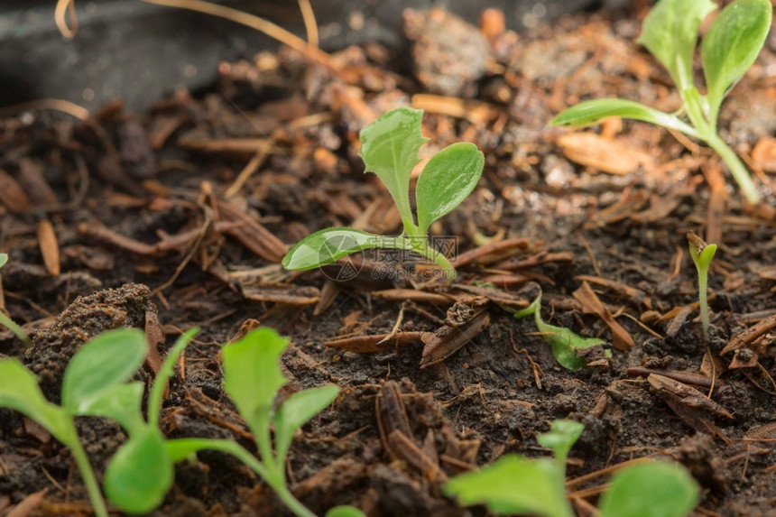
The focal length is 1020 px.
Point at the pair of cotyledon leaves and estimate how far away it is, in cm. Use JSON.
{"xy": [394, 174], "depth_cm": 22.5}
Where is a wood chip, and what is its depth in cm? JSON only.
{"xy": [376, 342], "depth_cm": 23.0}
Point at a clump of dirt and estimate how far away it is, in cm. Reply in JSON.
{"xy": [84, 330], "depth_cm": 21.2}
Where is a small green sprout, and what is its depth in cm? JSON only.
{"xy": [264, 414], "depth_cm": 18.4}
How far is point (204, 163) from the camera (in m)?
0.317
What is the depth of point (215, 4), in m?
0.344
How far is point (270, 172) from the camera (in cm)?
30.6
